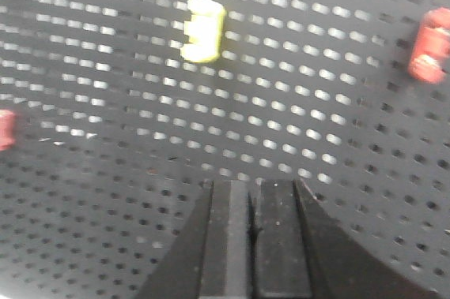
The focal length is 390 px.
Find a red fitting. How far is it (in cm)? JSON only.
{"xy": [432, 49], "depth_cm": 26.5}
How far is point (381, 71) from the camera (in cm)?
29.7
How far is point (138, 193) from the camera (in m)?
0.354
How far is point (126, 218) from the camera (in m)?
0.363
